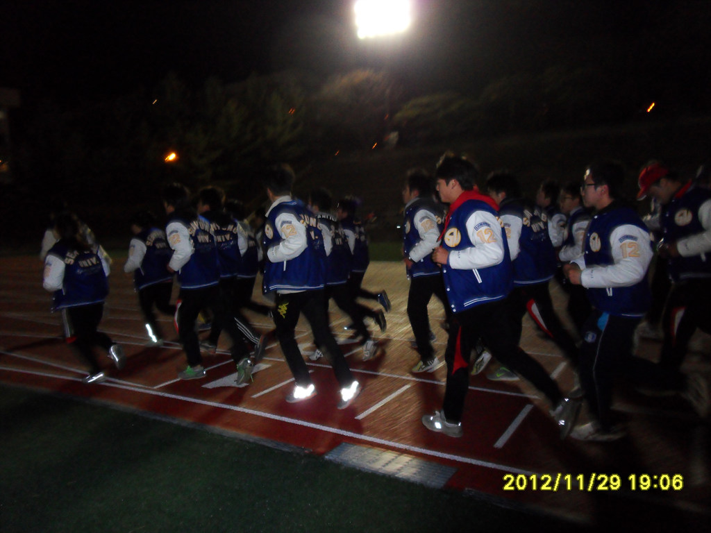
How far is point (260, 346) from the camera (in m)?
4.40
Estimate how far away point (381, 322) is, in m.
5.35
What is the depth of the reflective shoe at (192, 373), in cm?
447.0
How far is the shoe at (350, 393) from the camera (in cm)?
358.0
